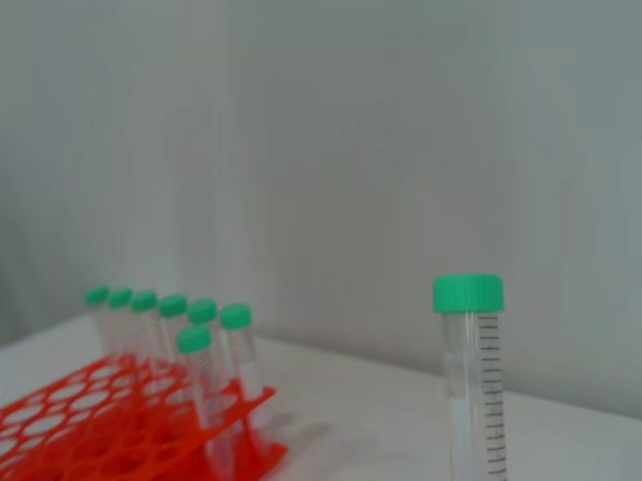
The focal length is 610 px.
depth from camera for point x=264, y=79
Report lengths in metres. Depth: 0.558 metres.
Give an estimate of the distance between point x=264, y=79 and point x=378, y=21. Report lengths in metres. Roughly 0.133 metres.
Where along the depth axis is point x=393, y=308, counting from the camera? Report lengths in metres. The camera is 0.552 metres from point x=393, y=308.
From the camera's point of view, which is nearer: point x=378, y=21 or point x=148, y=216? That's point x=378, y=21.
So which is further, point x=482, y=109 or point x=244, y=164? Point x=244, y=164 is the more distant one.
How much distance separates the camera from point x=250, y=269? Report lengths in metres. It's roughly 0.659 metres from the lens.
